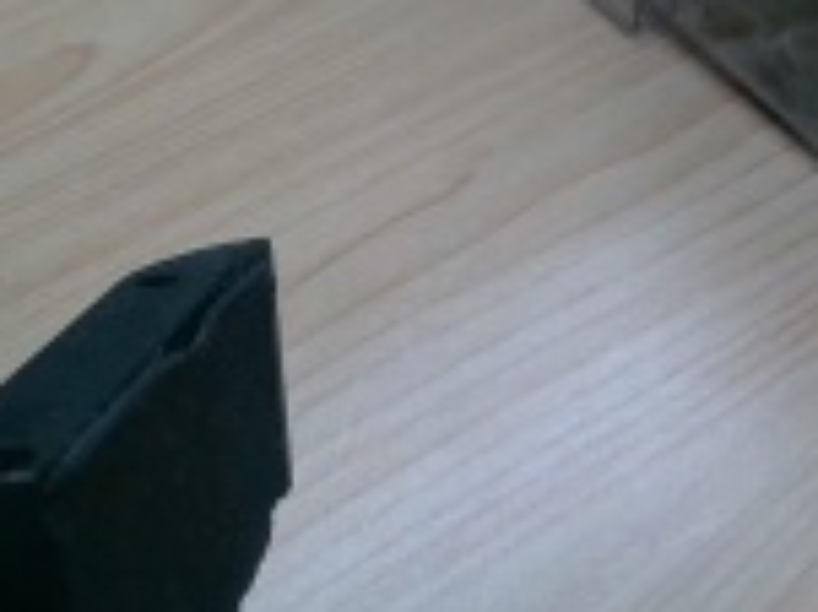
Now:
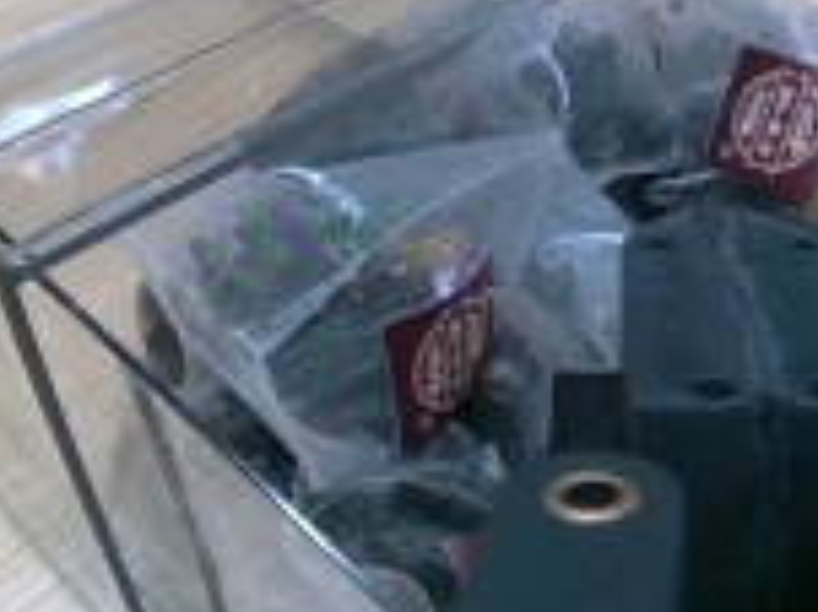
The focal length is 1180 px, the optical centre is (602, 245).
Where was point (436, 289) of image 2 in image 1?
out of view
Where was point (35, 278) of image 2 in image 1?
out of view
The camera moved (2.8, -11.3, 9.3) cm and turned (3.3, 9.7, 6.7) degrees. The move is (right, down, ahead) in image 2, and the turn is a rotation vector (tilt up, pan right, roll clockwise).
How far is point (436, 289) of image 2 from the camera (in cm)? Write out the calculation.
Match in image 1: out of view, so can't triangulate
Estimated depth ≈ 13.9 cm
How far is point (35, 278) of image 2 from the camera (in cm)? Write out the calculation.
Match in image 1: out of view, so can't triangulate
Estimated depth ≈ 13.4 cm
